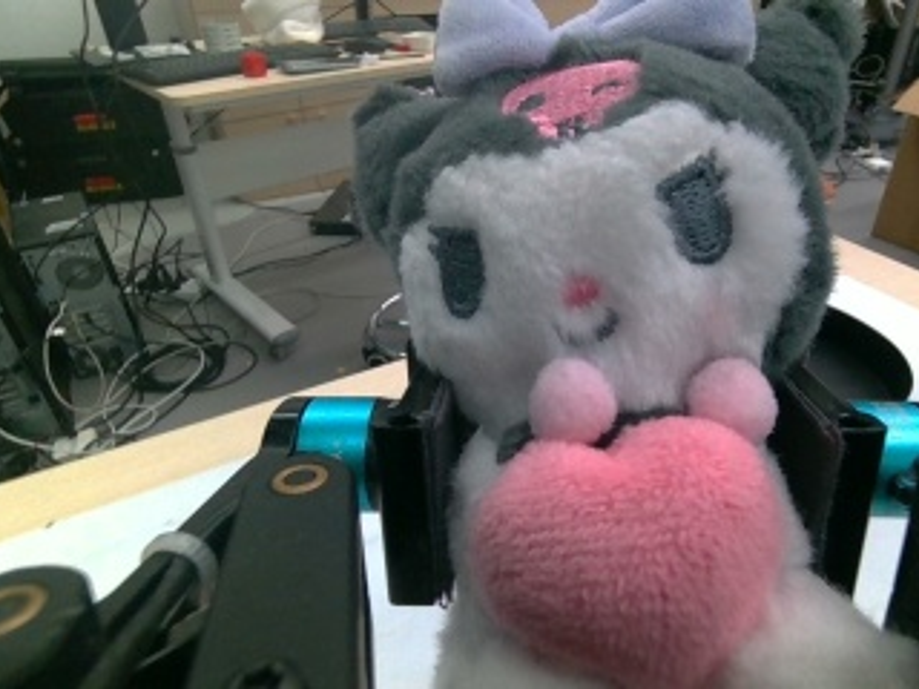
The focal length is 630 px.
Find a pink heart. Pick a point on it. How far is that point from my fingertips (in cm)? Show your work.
Where the fingertips would meet: pixel (593, 385), depth ≈ 11.4 cm
Pink heart: pixel (630, 538), depth ≈ 5.9 cm
Forward = object depth - fingertip depth = 5.9 - 11.4 = -5.5 cm
Right of the fingertips ≈ -0.1 cm
Down from the fingertips ≈ 1.1 cm
Total distance = sqrt(forward^2 + right^2 + down^2) = sqrt((-5.5)^2 + (-0.1)^2 + 1.1^2) = 5.6 cm
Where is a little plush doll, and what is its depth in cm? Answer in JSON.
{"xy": [587, 193], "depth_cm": 7.4}
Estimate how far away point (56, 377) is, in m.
1.290
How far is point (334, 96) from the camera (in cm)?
188.1
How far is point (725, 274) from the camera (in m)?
0.077
